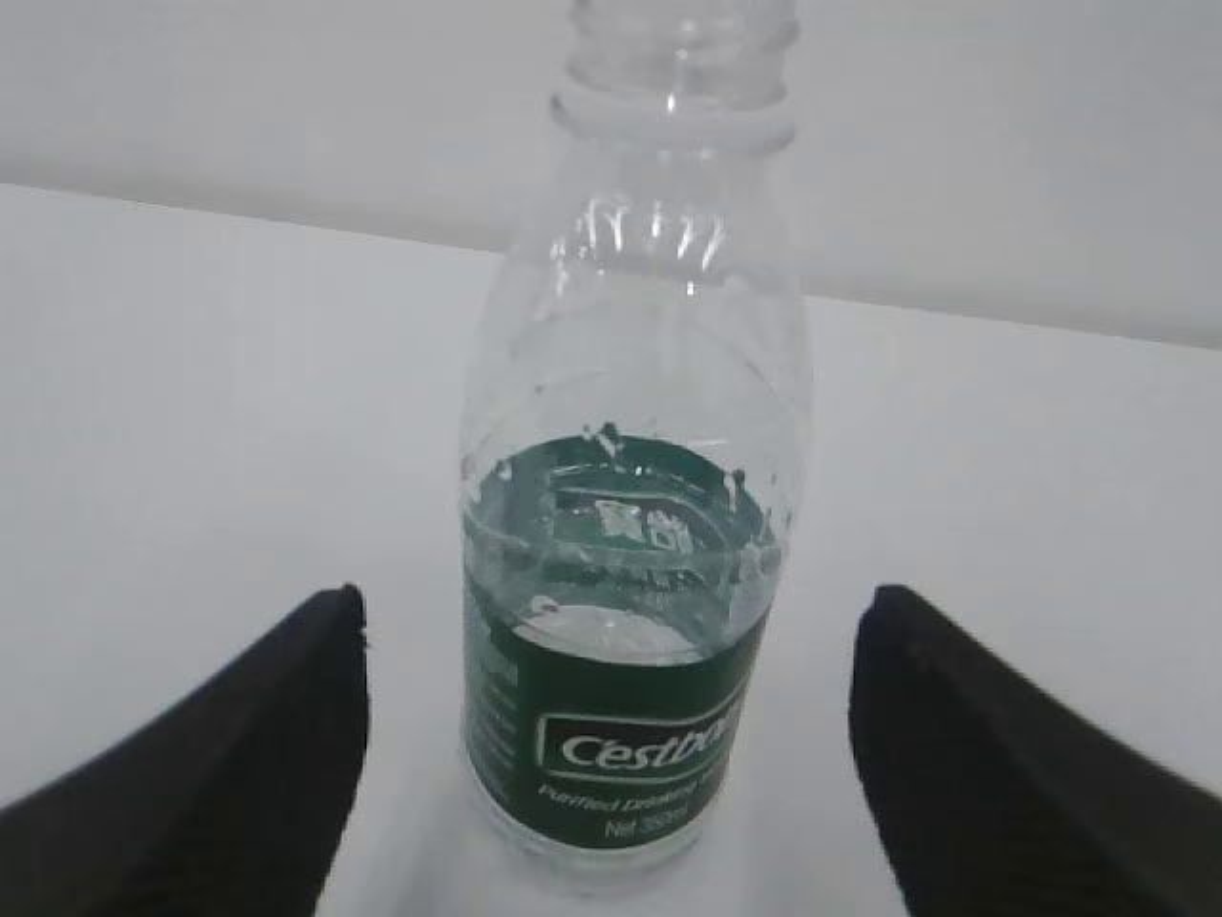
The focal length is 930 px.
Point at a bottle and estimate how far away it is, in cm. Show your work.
Location: (638, 411)
Opposite edges: (463, 446), (802, 446)
Size in the image = 802 − 463 = 339 px
Real size ≈ 11.7 cm
Depth = focal length × real size / size in the image = 930 × 11.7 / 339 = 32.1 cm
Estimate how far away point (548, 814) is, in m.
0.176
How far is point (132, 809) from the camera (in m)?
0.076
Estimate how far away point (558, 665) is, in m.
0.151
